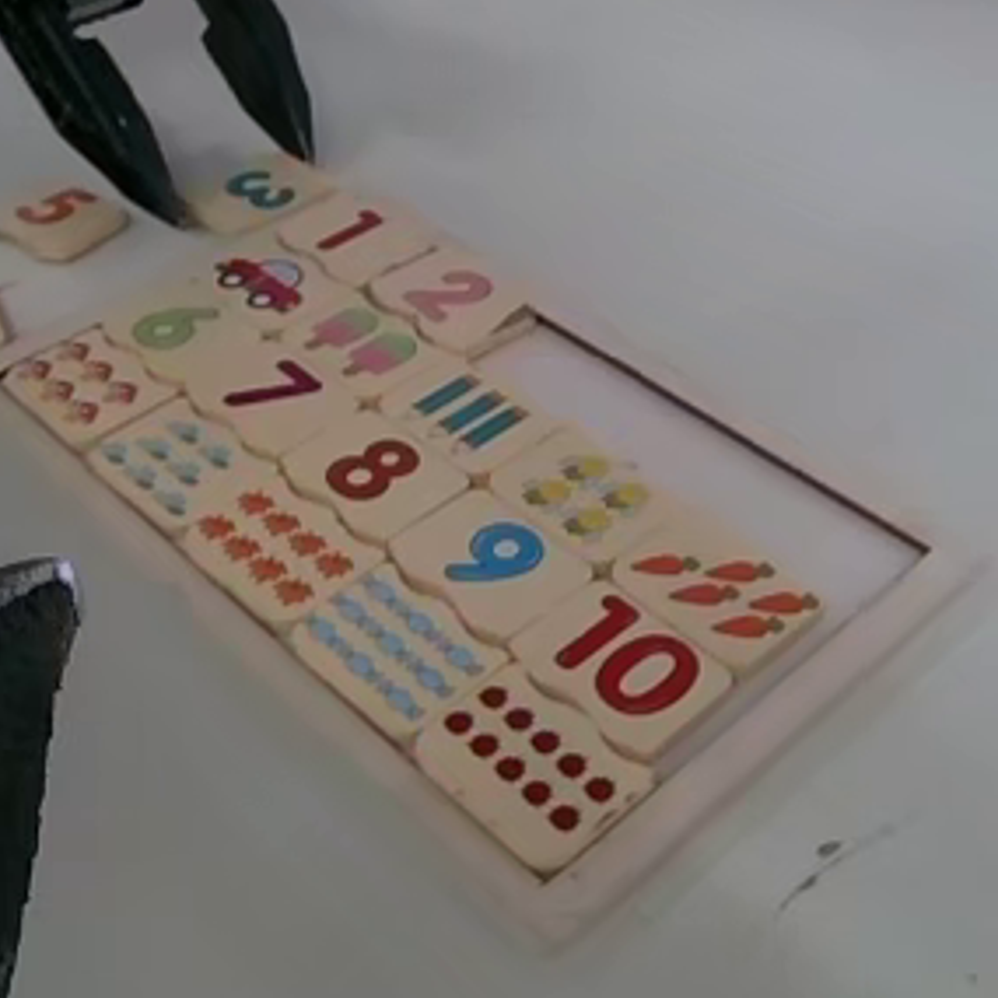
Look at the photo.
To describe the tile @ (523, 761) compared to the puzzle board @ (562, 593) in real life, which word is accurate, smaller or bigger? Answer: smaller
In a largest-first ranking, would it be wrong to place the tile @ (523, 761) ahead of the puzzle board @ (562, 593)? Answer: yes
